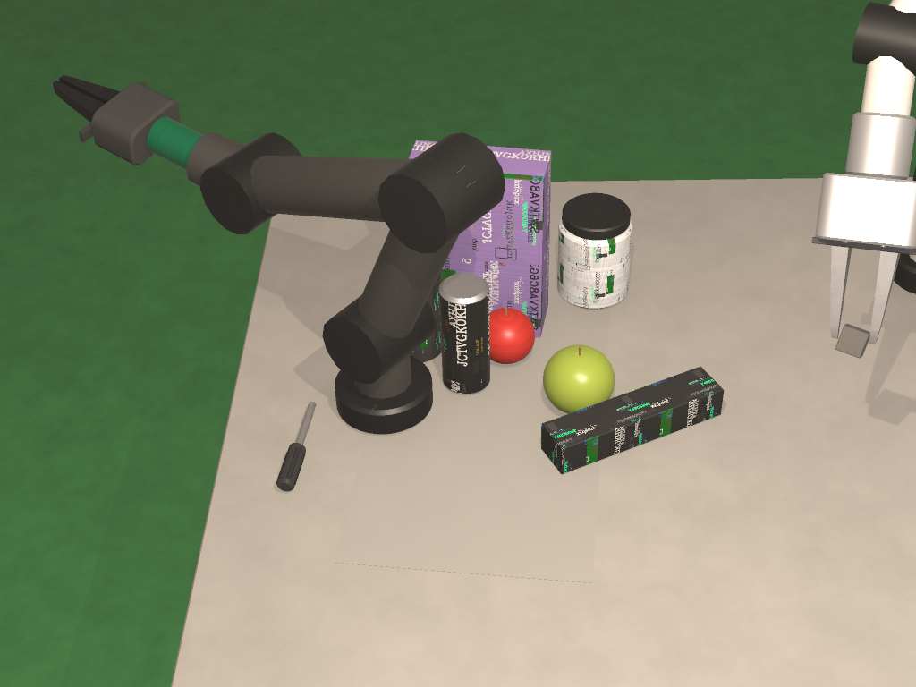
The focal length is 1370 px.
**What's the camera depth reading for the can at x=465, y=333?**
The camera is separated from the can at x=465, y=333 by 4.7 feet.

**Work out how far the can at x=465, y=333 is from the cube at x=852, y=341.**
Straight-line distance, the can at x=465, y=333 to the cube at x=852, y=341: 1.3 feet.

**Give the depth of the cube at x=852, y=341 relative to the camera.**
From the viewpoint of this photo, the cube at x=852, y=341 is 4.3 feet away.

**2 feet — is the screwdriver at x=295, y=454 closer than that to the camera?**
No

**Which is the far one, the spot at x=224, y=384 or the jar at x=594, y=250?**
Measured from the camera, the farther of the spot at x=224, y=384 and the jar at x=594, y=250 is the spot at x=224, y=384.

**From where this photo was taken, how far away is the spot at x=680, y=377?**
The photo places the spot at x=680, y=377 at a depth of 4.8 feet.

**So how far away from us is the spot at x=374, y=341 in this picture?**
The spot at x=374, y=341 lies at roughly 4.5 feet from the camera.

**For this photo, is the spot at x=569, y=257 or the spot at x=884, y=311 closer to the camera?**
Between the spot at x=569, y=257 and the spot at x=884, y=311, the one more in the foreground is the spot at x=884, y=311.

